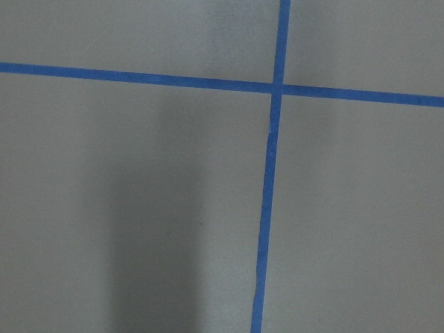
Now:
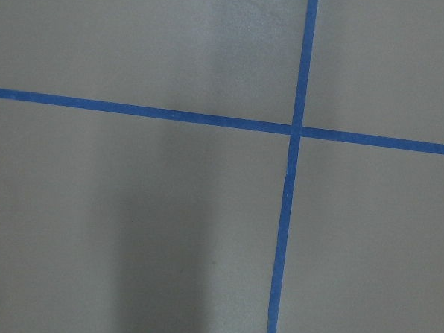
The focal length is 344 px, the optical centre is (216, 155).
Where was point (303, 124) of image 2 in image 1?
[284, 82]
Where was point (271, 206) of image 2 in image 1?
[255, 166]
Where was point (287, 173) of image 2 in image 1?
[270, 131]
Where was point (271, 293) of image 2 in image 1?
[259, 251]
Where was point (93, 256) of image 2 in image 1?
[81, 223]
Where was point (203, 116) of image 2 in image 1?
[184, 79]
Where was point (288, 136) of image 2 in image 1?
[270, 95]
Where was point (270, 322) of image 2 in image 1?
[259, 279]
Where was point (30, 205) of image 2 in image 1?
[15, 176]
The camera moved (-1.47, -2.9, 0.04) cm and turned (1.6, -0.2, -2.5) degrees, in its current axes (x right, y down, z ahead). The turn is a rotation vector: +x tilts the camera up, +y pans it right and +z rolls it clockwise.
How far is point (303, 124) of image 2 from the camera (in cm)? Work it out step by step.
In image 1: (284, 82)
Lens distortion: small
With the camera's turn undone = (284, 82) rotated by (-1.6, 0.2, 2.5) degrees = (288, 95)
Shift in y = 95 - 124 = -29 px
Pixels from centre = 95 - 155 = -60 px
Depth = (focal length × move down - pixels from centre × move ahead) / shift = (344 × (-2.9) - (-60) × 0.04) / (-29) = (-997.6 - (-2.4)) / (-29) = -995.2 / (-29) = 34.3 cm
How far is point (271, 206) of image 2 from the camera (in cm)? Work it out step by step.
In image 1: (255, 166)
Lens distortion: small
With the camera's turn undone = (255, 166) rotated by (-1.6, 0.2, 2.5) degrees = (256, 177)
Shift in y = 177 - 206 = -29 px
Pixels from centre = 177 - 155 = 22 px
Depth = (focal length × move down - pixels from centre × move ahead) / shift = (344 × (-2.9) - 22 × 0.04) / (-29) = (-997.6 - 0.88) / (-29) = -998.48 / (-29) = 34.4 cm
